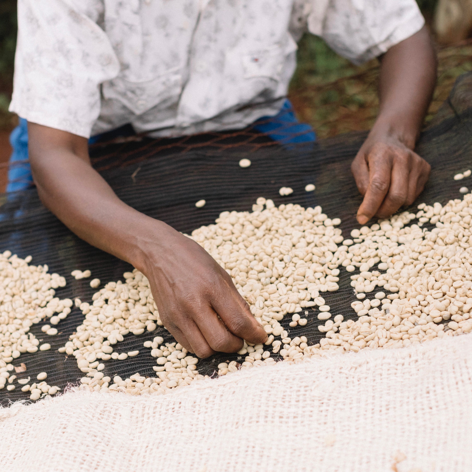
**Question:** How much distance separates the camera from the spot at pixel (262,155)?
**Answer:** Approx. 37.8 in.

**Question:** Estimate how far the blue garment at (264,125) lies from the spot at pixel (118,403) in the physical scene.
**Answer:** Approx. 18.9 in.

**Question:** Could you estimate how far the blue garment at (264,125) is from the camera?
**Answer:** Approx. 41.3 in.

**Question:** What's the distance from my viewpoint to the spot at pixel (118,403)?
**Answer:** Approx. 28.0 in.

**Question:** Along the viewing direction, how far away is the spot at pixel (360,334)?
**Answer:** Approx. 28.6 in.

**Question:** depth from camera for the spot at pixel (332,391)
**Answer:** Approx. 26.4 in.

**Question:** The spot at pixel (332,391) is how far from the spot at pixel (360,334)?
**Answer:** Approx. 3.1 in.

